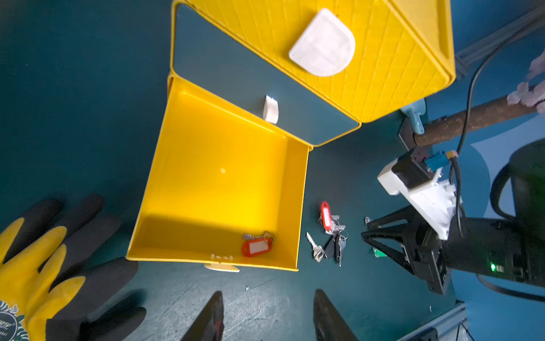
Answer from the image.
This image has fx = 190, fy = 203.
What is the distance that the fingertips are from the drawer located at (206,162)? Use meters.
The drawer located at (206,162) lies roughly 0.199 m from the fingertips.

